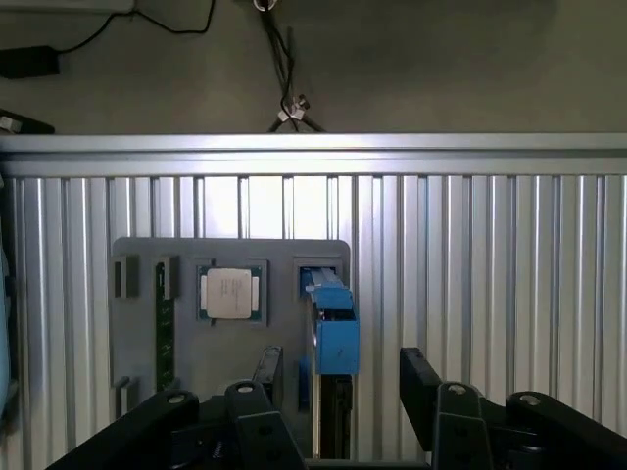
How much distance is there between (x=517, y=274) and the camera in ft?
1.118

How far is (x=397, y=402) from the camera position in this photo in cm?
34.2

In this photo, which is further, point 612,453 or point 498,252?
point 498,252

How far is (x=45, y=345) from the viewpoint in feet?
1.110

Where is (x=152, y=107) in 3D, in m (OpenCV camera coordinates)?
(-0.476, -0.392, 1.135)

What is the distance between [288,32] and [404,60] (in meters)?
0.350

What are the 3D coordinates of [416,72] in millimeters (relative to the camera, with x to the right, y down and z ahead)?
(306, -491, 1130)

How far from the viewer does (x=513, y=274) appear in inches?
13.41

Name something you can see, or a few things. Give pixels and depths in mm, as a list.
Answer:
- dull grey-brown floor (441,69): 1131 mm
- flat black box (29,62): 1120 mm

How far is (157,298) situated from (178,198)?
8.9 centimetres

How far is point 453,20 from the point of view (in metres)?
1.131

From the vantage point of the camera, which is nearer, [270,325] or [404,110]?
[270,325]

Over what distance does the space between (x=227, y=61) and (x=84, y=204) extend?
3.082 ft

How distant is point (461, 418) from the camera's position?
0.089 meters

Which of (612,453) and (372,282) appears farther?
(372,282)

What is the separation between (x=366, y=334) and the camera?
0.341 metres

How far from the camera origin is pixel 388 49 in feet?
3.701

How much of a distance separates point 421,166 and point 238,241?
17.2 centimetres
